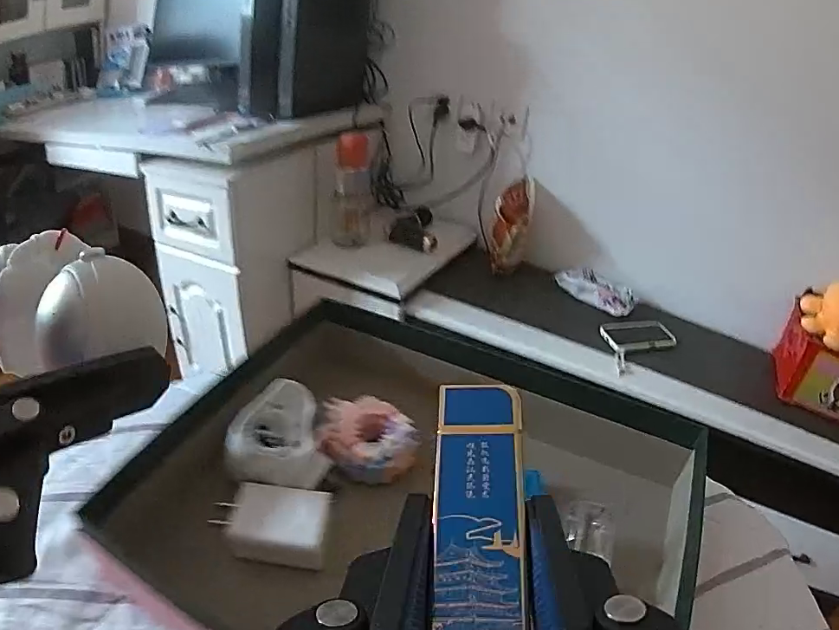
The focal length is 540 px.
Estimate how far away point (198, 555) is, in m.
0.243
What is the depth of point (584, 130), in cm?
107.5
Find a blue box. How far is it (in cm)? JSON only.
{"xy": [480, 548], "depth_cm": 10.0}
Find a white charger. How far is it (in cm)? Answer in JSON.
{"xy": [277, 522], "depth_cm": 25.0}
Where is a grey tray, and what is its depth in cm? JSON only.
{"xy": [694, 522], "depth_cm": 25.5}
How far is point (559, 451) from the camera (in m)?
0.350
